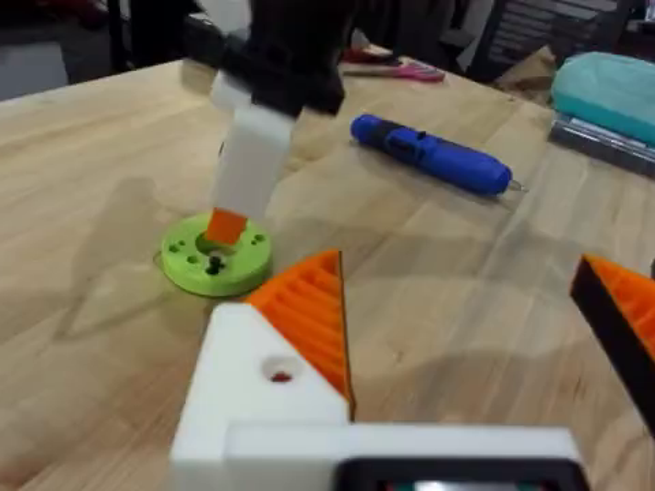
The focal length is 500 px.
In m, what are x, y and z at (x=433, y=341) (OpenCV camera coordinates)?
(0.082, 0.075, 0.383)

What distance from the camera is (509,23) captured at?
1.73m

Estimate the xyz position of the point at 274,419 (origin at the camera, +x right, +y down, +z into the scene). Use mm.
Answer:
(-13, 45, 128)

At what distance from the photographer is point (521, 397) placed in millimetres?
354

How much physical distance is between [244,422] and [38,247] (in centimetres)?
33.9

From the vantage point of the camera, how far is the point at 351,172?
575 mm

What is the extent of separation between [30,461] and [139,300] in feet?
0.42

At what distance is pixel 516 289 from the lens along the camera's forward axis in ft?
1.48

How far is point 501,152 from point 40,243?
573mm

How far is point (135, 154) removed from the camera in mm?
525

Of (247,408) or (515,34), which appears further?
(515,34)

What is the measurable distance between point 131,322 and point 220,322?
0.21 meters

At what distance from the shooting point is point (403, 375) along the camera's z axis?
1.157 ft

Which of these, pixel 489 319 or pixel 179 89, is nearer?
pixel 489 319

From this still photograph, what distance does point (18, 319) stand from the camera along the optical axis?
33.7cm

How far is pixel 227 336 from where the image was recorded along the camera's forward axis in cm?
15.8

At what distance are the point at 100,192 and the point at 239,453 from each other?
1.351 feet

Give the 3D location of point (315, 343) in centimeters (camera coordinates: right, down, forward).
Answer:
(-0.4, 3.2, 16.4)

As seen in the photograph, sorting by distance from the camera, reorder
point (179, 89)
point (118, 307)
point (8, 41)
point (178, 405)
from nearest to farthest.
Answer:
point (178, 405) < point (118, 307) < point (179, 89) < point (8, 41)

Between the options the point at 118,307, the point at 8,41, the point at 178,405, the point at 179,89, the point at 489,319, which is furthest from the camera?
the point at 8,41

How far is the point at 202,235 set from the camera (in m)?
0.41

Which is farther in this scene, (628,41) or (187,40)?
(628,41)

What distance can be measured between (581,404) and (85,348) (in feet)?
1.15
